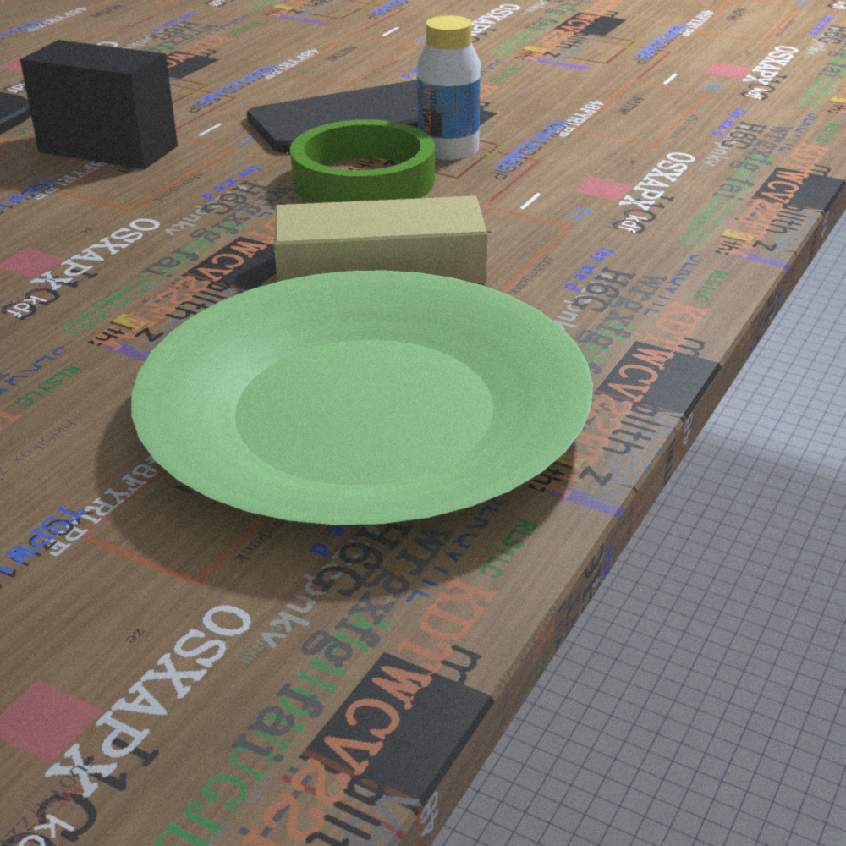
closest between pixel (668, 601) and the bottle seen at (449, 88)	the bottle seen at (449, 88)
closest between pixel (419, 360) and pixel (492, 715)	pixel (492, 715)
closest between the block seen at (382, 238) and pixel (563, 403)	pixel (563, 403)
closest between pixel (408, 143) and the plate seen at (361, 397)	the plate seen at (361, 397)
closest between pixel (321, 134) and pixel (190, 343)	pixel (190, 343)
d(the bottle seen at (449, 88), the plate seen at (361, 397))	30.4 cm
